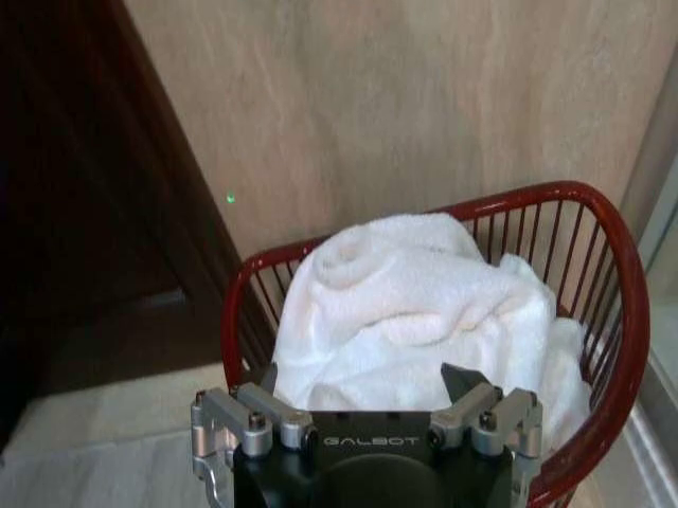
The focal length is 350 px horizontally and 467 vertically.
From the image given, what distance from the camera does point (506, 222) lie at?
0.408 m

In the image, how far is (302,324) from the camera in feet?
1.227

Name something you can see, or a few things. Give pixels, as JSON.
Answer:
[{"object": "towel", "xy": [402, 297]}, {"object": "hamper", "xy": [624, 307]}]

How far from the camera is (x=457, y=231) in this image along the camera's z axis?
0.384 metres

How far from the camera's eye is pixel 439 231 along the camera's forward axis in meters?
0.383

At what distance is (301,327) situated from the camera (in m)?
0.373

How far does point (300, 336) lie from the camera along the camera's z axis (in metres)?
0.369

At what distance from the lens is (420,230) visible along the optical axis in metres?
0.384
